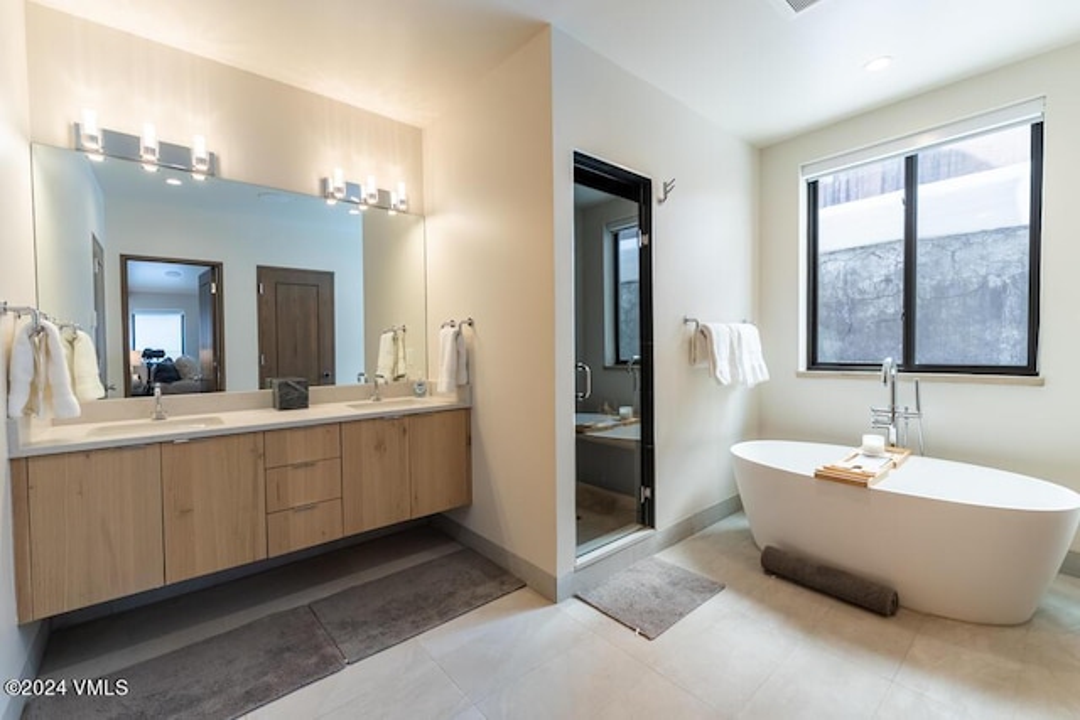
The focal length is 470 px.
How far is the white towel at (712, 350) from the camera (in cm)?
292.6
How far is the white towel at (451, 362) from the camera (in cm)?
273.6
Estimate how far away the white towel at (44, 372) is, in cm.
166.5
